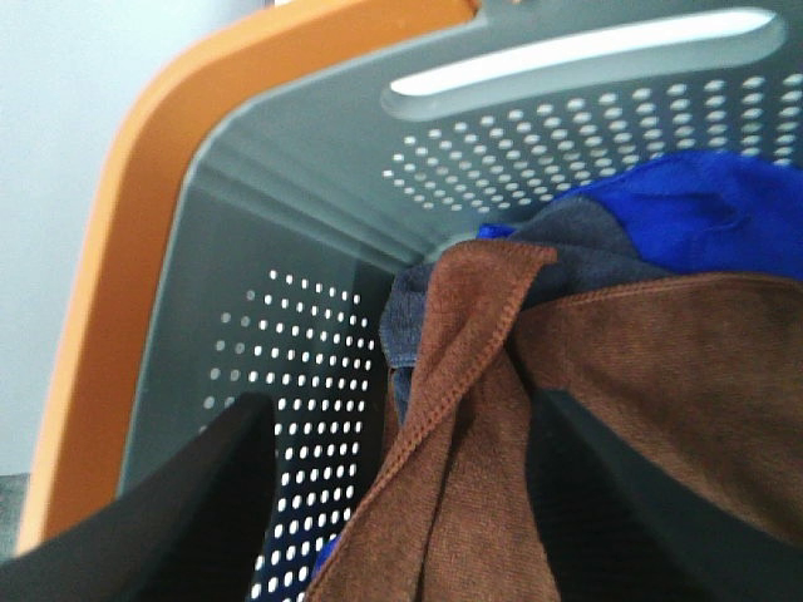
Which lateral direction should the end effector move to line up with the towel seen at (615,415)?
Right

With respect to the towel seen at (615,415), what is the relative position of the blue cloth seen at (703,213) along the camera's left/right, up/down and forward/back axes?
Right by 5 centimeters, up by 7 centimeters, forward by 4 centimeters

